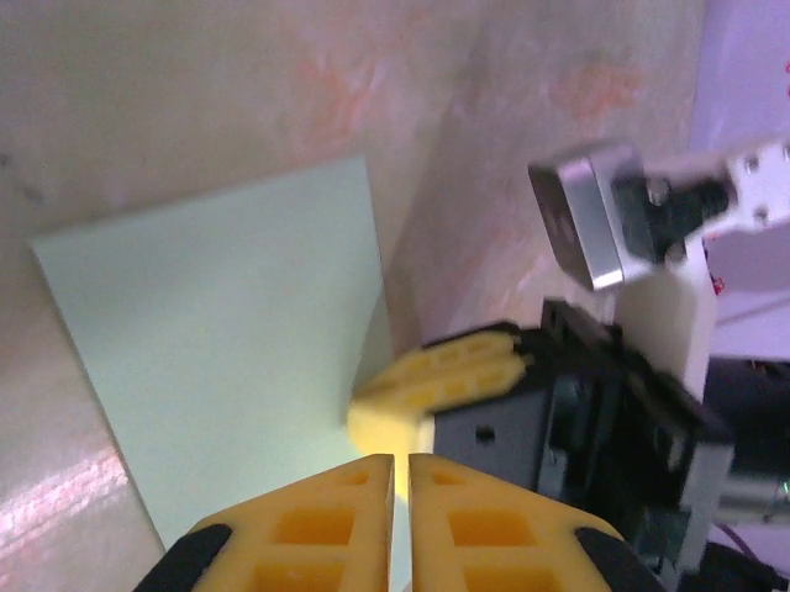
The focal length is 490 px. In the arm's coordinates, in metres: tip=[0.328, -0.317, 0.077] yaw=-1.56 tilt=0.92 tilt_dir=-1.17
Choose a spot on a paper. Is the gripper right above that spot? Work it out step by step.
Paper: at (222, 333)
Where the gripper would land: (225, 370)
Offset right in the image ≈ -0.001 m
Offset up in the image ≈ 0.011 m
Image right, in the arm's axes = (cos(yaw), sin(yaw)) = (cos(-1.56), sin(-1.56)) = (0.011, -1.000)
Image up, in the arm's axes = (-sin(yaw), cos(yaw)) = (1.000, 0.011)
Move = offset right * image right + offset up * image up = -0.001 * (0.011, -1.000) + 0.011 * (1.000, 0.011) = (0.011, 0.001) m
New position = tip + move = (0.328, -0.317) + (0.011, 0.001) = (0.339, -0.316) m
Distance to move = sqrt(0.011^2 + 0.001^2) = 0.011 m
Lined up (within 0.02 m)? 0.011 < 0.02, so yes
